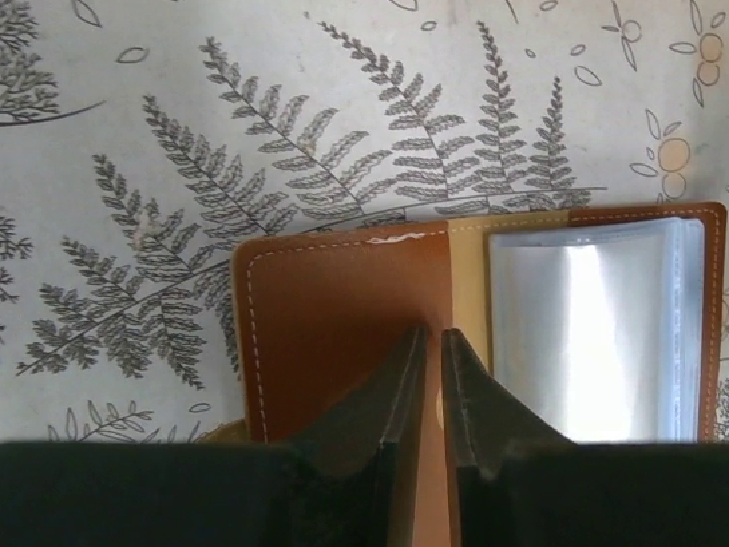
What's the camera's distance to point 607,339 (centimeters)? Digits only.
16.2
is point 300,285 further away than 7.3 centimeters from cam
yes
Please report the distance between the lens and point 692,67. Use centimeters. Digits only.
17.1
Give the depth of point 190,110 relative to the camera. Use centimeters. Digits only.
14.4
